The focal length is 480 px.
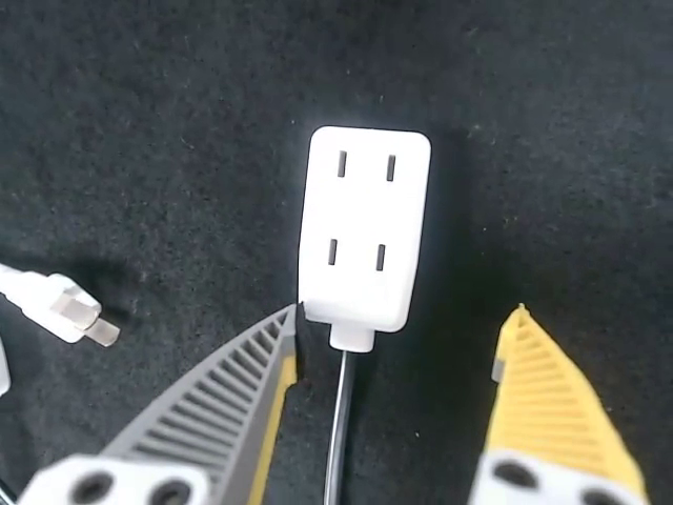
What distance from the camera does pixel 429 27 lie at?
13.6 cm

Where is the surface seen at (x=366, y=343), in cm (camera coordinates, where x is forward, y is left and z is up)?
(12.5, -1.1, -2.5)

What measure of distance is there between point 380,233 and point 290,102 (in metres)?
0.054

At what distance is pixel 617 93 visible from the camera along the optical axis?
126mm

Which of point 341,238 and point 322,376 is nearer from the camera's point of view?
point 341,238

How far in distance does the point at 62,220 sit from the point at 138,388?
0.062 meters

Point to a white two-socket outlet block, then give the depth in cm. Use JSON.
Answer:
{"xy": [365, 225], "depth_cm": 11.8}

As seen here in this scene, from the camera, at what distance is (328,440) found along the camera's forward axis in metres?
0.143

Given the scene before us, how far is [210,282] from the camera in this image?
15.0cm

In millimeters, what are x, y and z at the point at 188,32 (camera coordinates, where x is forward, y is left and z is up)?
(152, 43, 67)

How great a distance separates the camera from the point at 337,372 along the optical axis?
142 mm

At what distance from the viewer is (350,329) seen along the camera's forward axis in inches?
4.84

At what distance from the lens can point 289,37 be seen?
0.145 meters

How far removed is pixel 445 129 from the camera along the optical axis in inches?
5.33

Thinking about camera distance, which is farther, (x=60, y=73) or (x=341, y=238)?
(x=60, y=73)

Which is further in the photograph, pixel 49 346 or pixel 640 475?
pixel 49 346

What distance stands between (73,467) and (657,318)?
0.445ft

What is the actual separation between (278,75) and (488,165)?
68mm
